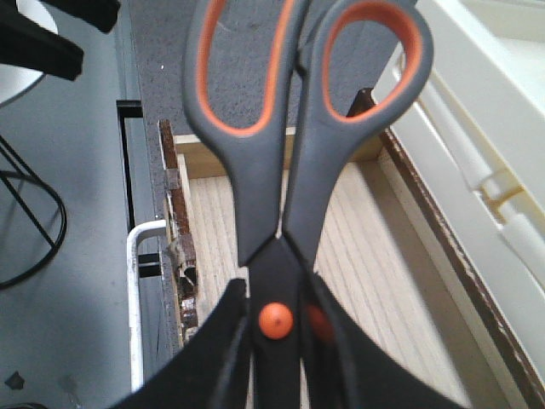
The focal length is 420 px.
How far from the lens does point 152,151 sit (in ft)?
1.81

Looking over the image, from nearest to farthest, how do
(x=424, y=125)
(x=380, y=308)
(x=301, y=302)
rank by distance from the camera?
(x=301, y=302) < (x=424, y=125) < (x=380, y=308)

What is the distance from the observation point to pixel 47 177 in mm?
1503

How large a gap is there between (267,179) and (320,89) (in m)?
0.03

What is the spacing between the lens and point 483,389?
32.5cm

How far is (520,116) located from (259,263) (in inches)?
8.68

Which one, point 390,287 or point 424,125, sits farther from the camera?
point 390,287

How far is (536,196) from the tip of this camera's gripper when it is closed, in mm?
202

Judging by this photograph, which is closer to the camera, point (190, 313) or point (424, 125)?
point (190, 313)

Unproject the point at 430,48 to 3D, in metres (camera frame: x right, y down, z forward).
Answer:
(0.046, -0.042, 0.120)

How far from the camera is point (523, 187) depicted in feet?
0.84

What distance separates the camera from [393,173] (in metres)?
0.43

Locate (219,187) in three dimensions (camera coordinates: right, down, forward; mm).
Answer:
(-49, -7, 402)

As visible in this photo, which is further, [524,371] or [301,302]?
[524,371]

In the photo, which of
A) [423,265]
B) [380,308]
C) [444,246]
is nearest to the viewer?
[444,246]

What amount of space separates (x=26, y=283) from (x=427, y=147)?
1.31m

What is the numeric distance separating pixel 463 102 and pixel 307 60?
0.729 feet

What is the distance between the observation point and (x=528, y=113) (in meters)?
0.25

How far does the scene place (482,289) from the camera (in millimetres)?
278

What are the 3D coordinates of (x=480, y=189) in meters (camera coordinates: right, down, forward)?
(0.143, -0.003, 0.287)

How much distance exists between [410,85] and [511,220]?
0.602 ft

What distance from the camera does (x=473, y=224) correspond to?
286 mm

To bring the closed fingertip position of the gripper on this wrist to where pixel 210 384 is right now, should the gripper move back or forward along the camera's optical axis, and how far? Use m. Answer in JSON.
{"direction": "back", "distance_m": 0.049}

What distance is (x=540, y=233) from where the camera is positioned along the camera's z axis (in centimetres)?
24.6

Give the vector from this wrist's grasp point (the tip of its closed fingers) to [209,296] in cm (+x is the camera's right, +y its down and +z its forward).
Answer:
(-5.0, 4.9, 21.4)

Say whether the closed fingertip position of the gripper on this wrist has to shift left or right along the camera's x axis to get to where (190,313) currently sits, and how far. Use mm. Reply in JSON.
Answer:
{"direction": "left", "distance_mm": 53}
